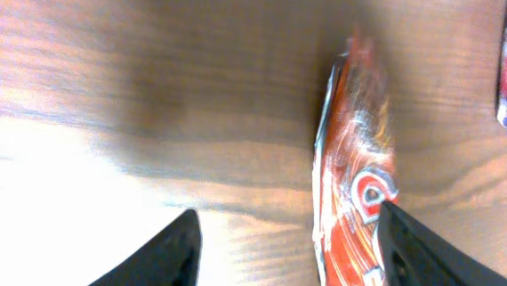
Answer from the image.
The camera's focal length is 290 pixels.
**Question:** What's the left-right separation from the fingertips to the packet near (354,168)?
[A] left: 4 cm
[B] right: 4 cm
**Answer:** [B] right: 4 cm

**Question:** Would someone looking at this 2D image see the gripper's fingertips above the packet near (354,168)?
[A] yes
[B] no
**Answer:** [B] no

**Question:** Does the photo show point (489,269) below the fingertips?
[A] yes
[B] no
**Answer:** [A] yes

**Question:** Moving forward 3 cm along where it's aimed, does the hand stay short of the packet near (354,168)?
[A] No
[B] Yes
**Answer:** [B] Yes

